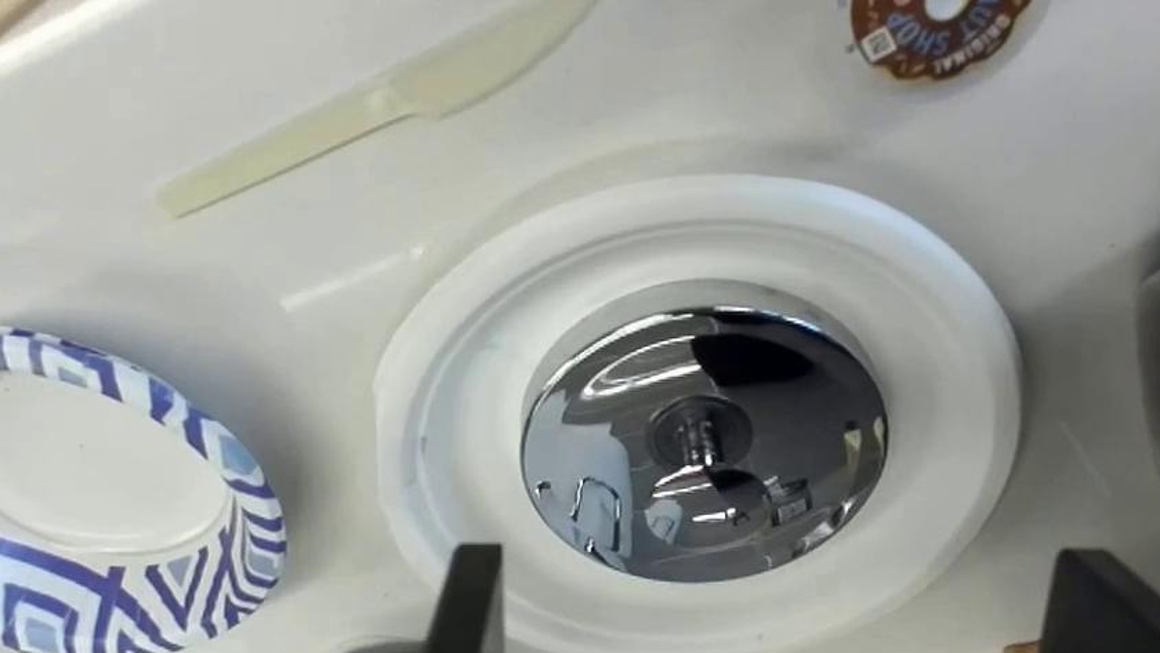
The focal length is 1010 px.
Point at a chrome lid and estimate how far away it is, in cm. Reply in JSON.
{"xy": [704, 482], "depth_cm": 37.5}
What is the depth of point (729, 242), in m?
0.306
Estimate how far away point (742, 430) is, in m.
0.357
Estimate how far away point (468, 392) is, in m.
0.346
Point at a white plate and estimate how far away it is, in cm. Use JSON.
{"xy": [456, 434], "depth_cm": 35.8}
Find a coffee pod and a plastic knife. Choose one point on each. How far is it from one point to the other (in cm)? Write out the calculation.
Coffee pod: at (913, 32), depth ≈ 22.6 cm
Plastic knife: at (402, 106), depth ≈ 28.4 cm
Gap across the image ≈ 12.4 cm
Depth gap = 28.4 - 22.6 = 5.8 cm
Straight-line distance = √(gap across the image² + depth gap²) = √(12.4² + 5.8²) = 13.7 cm
